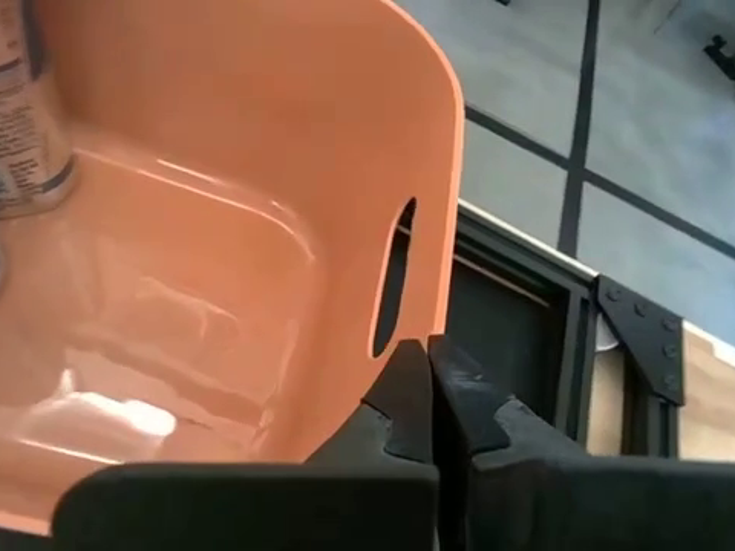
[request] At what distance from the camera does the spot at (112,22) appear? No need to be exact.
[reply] 20 cm
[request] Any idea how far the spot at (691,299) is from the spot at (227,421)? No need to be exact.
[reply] 186 cm
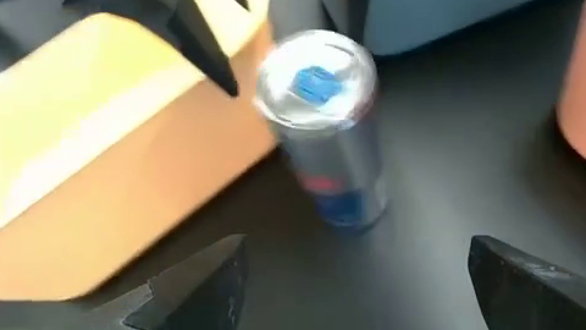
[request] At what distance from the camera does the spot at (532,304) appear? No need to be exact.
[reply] 7 cm
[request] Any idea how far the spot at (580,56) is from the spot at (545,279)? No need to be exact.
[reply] 19 cm
